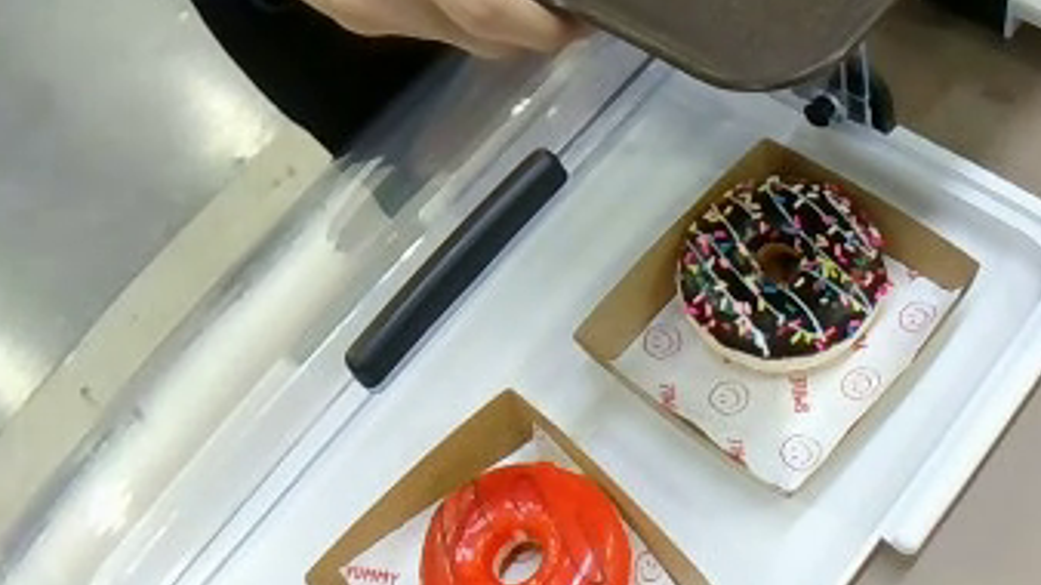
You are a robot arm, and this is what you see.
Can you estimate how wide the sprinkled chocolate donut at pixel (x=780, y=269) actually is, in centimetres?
Roughly 9.2 cm.

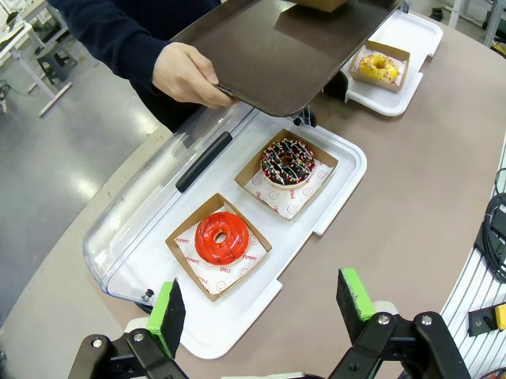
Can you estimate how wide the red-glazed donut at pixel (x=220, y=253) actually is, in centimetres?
Roughly 8.9 cm.

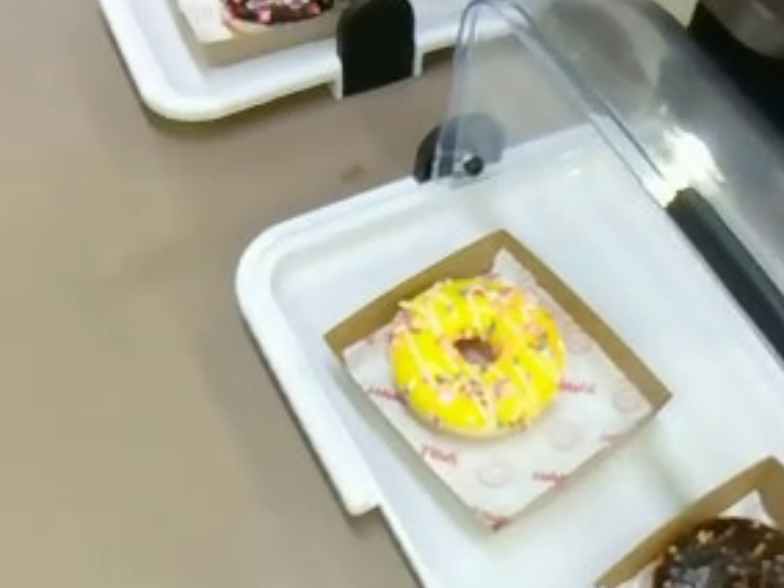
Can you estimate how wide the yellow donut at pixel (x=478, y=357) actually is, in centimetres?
Roughly 9.2 cm.

